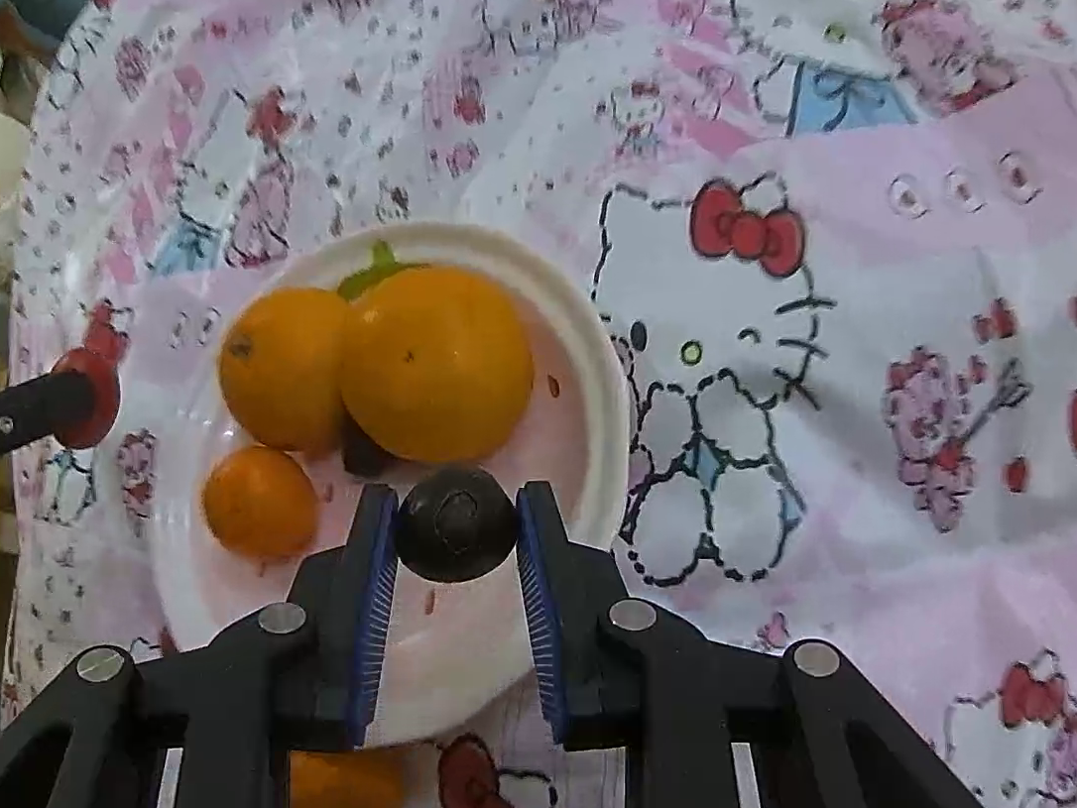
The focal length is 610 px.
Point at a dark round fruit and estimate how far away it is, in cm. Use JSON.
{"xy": [457, 522], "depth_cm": 11.3}
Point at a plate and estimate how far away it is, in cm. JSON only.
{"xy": [581, 324], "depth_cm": 19.3}
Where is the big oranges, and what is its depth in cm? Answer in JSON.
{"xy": [437, 364], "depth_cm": 18.0}
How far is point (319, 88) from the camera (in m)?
0.317
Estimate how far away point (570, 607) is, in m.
0.082
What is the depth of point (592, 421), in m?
0.181
